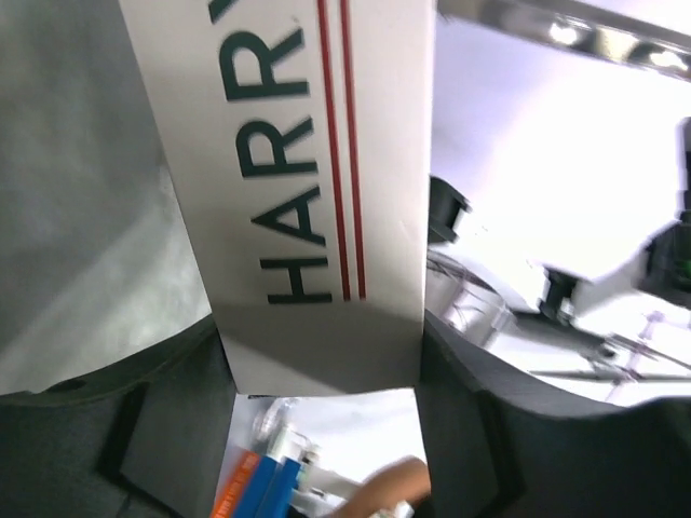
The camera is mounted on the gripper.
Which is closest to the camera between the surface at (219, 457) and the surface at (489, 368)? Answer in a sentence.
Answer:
Out of the surface at (219, 457) and the surface at (489, 368), closest to the camera is the surface at (489, 368).
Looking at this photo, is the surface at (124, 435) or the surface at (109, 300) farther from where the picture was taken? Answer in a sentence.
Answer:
Of the surface at (124, 435) and the surface at (109, 300), the more remote from the camera is the surface at (109, 300).
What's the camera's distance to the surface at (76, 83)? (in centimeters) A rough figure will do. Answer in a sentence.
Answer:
From the lens, the surface at (76, 83) is about 11 centimetres away.
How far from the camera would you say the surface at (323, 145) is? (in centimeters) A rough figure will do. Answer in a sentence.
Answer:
The distance from the camera to the surface at (323, 145) is 9 centimetres.
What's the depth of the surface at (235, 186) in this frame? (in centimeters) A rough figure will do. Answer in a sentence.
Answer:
Relative to the camera, the surface at (235, 186) sits at a depth of 9 centimetres.
